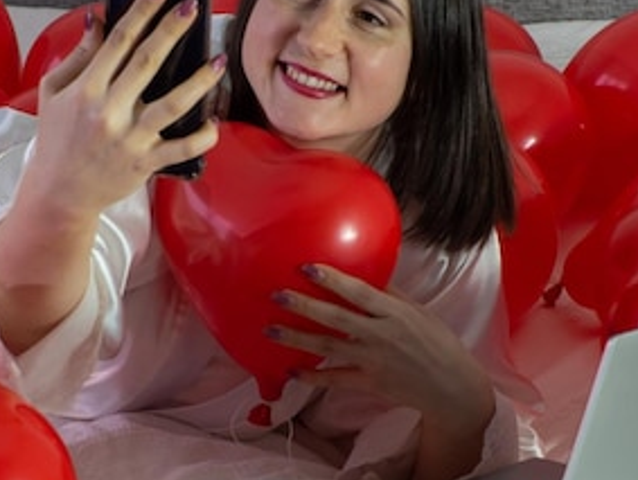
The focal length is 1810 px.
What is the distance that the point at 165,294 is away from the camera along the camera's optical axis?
5.38 ft

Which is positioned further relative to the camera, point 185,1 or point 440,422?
point 440,422

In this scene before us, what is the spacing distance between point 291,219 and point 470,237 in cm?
30

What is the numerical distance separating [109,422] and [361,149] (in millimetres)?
360

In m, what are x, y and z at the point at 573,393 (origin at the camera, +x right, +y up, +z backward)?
(0.25, -0.15, -1.77)

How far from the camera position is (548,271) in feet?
6.20

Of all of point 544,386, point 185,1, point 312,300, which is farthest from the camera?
point 544,386

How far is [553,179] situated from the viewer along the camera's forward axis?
205cm

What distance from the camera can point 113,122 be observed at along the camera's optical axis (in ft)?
3.98

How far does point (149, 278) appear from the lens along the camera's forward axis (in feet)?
5.28

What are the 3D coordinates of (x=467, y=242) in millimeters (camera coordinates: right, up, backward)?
(138, -2, -1697)

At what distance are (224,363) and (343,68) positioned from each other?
0.30m

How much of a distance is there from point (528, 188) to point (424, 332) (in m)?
0.35

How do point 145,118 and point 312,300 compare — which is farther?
point 312,300

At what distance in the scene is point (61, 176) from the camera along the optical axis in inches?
49.4

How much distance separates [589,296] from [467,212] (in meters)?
0.22

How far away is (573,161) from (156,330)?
0.59 metres

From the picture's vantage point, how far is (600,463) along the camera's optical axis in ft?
3.51

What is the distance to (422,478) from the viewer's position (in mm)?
1575

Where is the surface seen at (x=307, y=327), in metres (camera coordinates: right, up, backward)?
(-0.01, -0.07, -1.49)

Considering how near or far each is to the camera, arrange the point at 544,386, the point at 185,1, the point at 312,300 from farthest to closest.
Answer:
the point at 544,386, the point at 312,300, the point at 185,1

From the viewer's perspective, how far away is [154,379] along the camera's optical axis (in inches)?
65.7

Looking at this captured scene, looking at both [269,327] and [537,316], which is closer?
[269,327]
